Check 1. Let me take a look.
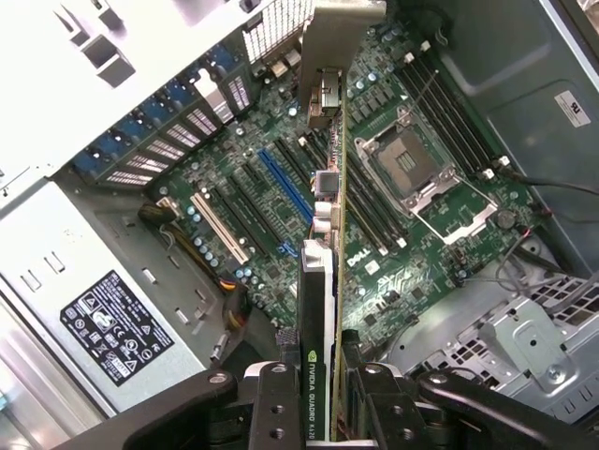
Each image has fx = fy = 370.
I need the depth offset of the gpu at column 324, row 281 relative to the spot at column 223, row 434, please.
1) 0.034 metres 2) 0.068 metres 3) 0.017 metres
1
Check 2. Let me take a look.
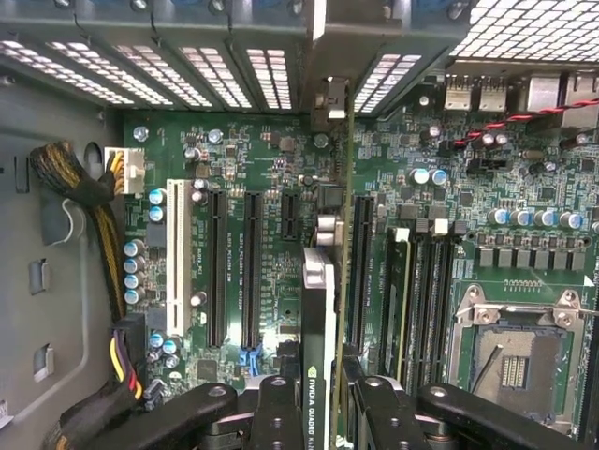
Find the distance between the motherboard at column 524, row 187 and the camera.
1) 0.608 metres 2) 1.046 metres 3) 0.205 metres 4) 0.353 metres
3
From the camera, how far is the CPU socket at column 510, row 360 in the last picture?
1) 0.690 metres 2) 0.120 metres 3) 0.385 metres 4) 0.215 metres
4
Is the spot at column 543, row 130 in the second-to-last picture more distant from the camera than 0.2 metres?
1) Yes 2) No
1
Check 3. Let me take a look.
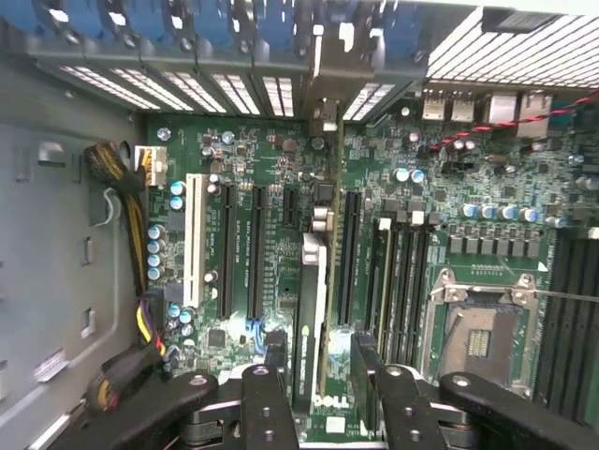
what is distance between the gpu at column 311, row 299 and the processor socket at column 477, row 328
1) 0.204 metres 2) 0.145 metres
2
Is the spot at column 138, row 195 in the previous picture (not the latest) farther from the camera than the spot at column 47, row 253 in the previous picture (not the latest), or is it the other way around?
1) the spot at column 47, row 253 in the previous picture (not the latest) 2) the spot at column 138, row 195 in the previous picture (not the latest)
2
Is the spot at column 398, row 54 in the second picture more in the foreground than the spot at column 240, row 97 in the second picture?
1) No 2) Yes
2
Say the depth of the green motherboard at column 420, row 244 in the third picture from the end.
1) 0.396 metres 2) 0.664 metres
1
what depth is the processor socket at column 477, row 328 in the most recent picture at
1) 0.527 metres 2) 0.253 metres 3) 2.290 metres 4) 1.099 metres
2
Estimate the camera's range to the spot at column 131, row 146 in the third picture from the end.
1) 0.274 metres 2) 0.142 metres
1
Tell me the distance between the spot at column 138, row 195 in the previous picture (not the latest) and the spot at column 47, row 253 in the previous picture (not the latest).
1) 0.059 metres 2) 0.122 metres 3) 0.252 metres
1
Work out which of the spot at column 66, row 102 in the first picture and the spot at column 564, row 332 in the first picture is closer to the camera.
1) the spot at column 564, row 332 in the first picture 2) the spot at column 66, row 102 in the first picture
1
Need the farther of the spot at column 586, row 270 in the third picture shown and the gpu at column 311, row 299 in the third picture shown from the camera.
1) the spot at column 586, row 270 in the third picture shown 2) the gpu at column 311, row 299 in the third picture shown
1
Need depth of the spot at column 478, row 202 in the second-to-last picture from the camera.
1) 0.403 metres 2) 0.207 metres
2
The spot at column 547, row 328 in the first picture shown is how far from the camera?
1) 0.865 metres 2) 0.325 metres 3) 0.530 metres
2
